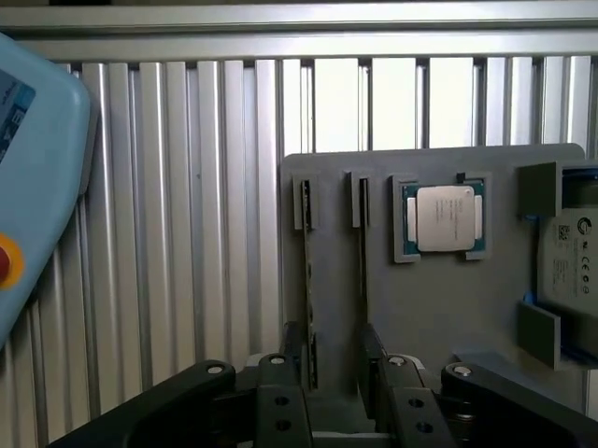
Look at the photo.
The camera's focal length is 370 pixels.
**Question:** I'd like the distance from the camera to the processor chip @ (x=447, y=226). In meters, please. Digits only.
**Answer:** 0.237

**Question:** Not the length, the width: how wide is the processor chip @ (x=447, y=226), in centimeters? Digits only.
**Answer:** 3.8

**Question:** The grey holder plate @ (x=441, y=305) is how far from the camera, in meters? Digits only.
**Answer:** 0.254

